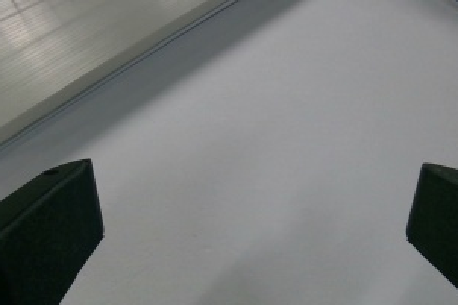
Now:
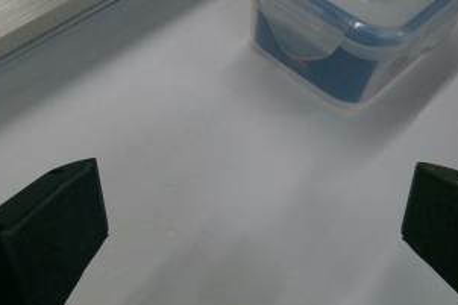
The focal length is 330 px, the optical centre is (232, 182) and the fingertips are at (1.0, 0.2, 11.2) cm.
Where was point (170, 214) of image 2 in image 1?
[204, 234]
